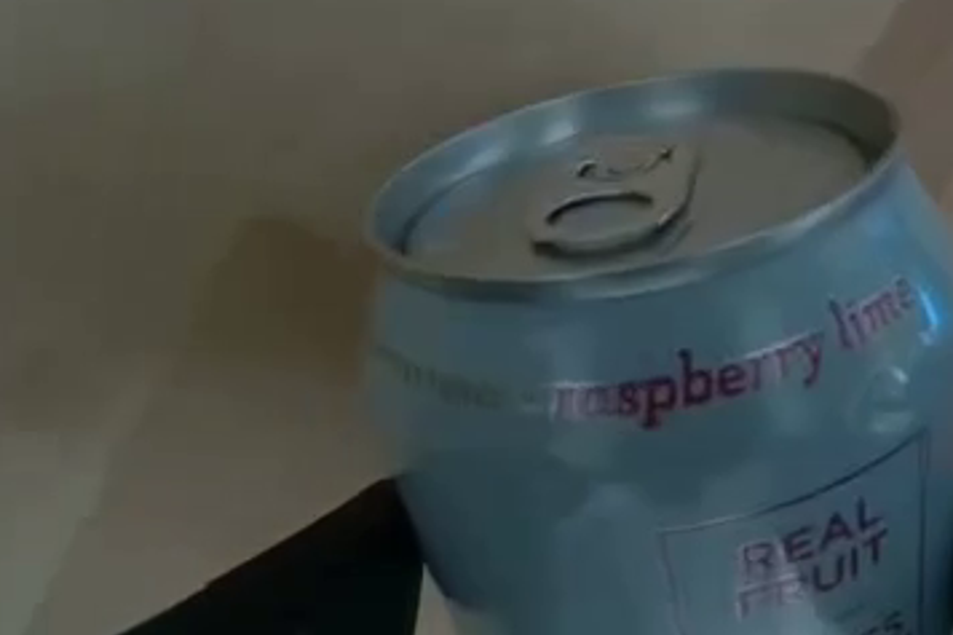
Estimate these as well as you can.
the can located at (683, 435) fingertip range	4 cm
